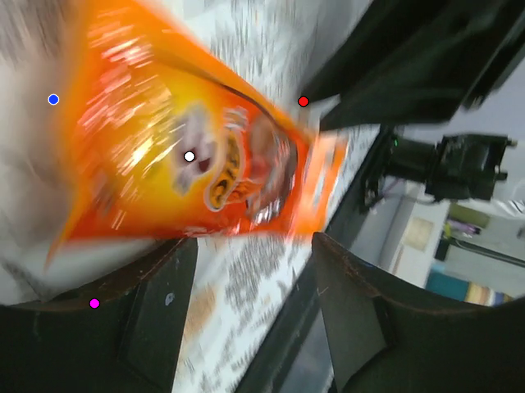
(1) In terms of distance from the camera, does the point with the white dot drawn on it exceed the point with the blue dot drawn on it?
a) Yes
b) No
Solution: a) Yes
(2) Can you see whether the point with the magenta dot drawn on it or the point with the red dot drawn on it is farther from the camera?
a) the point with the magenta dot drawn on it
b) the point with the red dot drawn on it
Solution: b) the point with the red dot drawn on it
